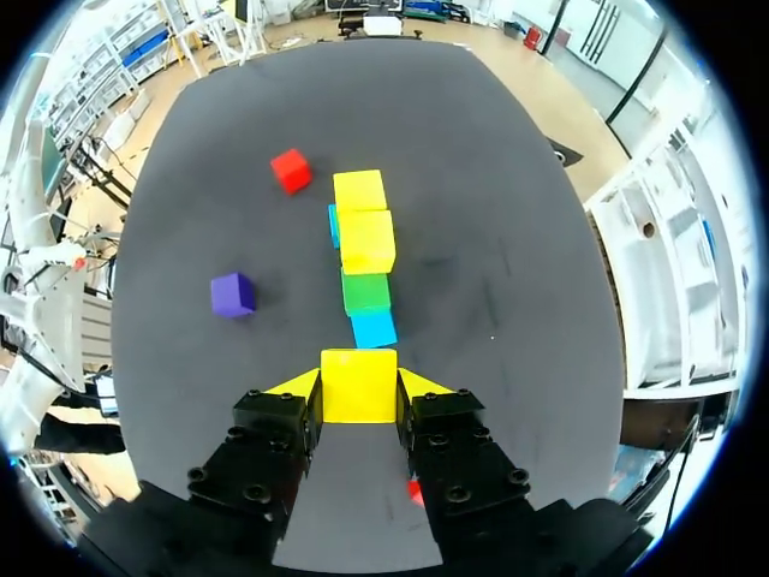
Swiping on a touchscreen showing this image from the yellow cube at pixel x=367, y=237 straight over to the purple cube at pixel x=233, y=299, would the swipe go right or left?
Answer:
Left.
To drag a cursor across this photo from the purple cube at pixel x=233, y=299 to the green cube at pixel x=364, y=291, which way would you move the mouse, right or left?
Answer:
Right.
